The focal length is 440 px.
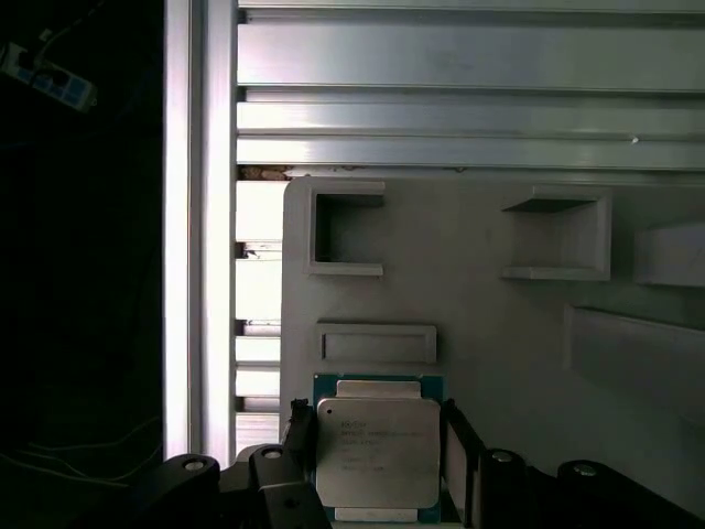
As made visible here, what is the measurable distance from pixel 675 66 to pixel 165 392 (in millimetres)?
309

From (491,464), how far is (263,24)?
0.22 meters

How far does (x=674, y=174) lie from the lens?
0.22 m

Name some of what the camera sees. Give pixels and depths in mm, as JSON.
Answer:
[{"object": "slatted aluminium table", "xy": [463, 110], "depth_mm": 222}, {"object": "pale grey fixture plate", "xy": [496, 320], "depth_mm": 217}, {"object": "cpu", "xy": [377, 452], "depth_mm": 147}]

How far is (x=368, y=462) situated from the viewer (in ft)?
0.48

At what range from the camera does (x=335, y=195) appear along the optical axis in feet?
0.60

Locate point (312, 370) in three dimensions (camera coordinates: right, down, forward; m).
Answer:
(-0.019, 0.049, 0.218)

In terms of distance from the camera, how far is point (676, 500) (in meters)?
0.22

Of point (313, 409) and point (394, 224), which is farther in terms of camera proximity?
point (394, 224)

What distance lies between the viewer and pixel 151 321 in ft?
3.46

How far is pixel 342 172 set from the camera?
0.23 meters

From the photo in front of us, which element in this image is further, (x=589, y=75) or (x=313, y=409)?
(x=589, y=75)

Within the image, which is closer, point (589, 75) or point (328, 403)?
point (328, 403)

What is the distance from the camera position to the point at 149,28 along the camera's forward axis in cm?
104.2

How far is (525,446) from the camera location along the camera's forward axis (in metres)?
0.22

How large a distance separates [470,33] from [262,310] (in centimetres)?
17.7

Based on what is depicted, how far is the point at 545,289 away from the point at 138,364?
3.494 ft

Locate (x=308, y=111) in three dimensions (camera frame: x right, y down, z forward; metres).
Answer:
(-0.021, -0.082, 0.223)
